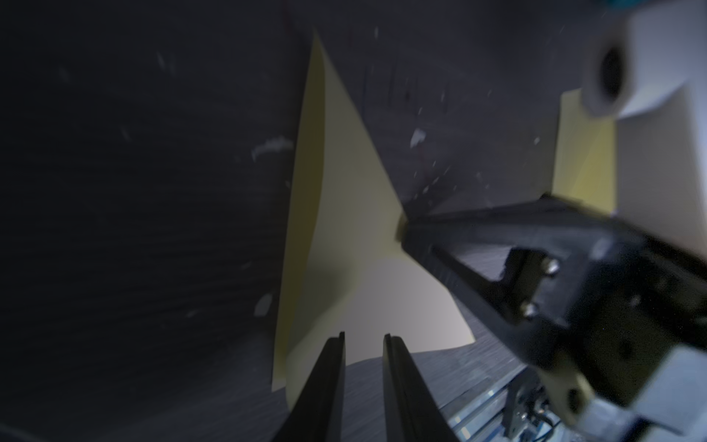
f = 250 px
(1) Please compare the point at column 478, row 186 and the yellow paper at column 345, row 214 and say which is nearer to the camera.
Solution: The yellow paper at column 345, row 214.
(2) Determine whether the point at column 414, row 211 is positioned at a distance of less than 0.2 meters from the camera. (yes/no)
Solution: Yes.
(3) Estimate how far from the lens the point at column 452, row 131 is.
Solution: 0.142 meters.
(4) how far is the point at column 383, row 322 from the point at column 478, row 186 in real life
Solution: 0.103 meters.
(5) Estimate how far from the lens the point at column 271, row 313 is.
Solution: 0.104 meters.
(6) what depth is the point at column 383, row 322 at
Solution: 0.140 meters.
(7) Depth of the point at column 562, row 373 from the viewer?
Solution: 0.093 meters.
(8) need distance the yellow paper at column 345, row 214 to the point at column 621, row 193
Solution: 0.124 meters.
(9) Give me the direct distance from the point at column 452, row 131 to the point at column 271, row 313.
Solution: 0.129 meters.
